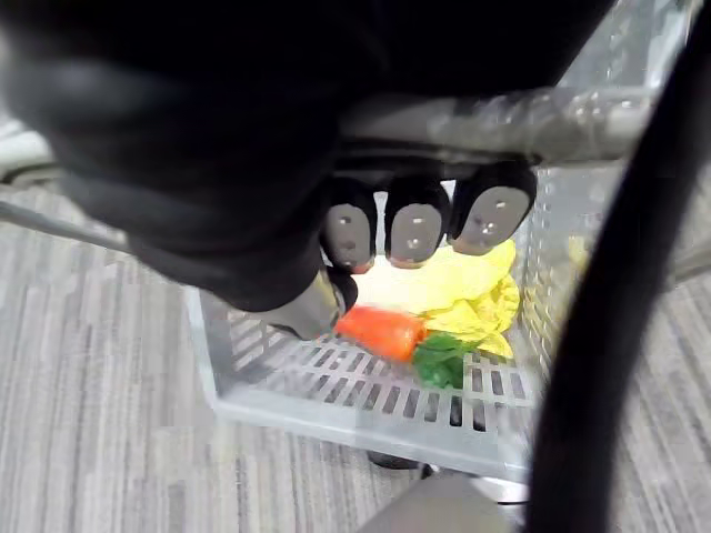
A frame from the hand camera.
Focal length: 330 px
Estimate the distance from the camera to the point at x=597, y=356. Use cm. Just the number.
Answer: 7.5
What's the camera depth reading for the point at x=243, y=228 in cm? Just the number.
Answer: 6.3
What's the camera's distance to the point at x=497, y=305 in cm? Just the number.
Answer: 33.8
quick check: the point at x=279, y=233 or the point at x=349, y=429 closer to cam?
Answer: point at x=279, y=233
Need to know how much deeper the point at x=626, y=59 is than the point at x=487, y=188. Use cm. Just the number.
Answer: 12.9
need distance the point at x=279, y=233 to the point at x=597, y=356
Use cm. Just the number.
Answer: 7.5
